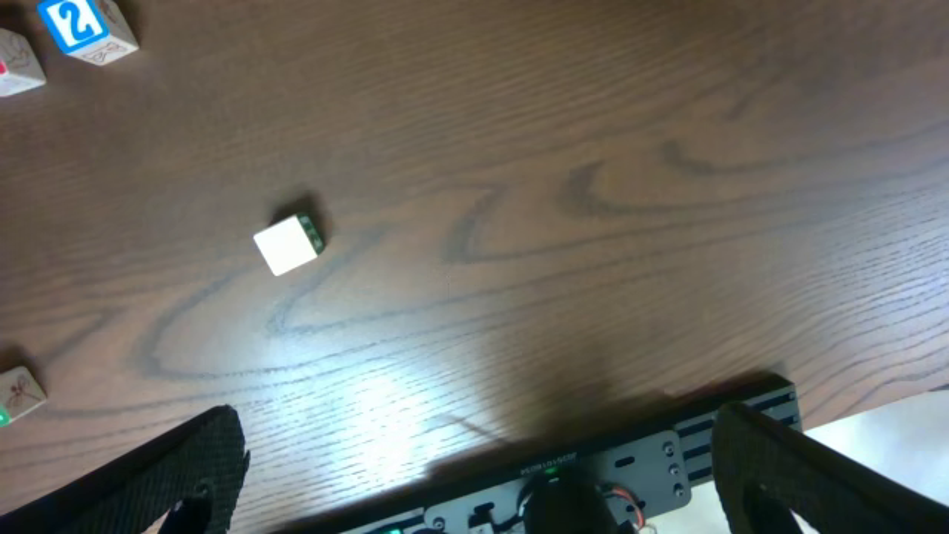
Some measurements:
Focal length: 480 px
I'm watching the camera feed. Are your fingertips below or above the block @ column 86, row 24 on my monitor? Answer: In the frame, the fingertips are below the block @ column 86, row 24.
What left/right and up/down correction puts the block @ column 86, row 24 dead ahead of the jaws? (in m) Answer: Shift 0.220 meters to the left and 0.083 meters up.
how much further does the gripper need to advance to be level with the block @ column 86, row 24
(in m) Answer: Close to 0.231 meters.
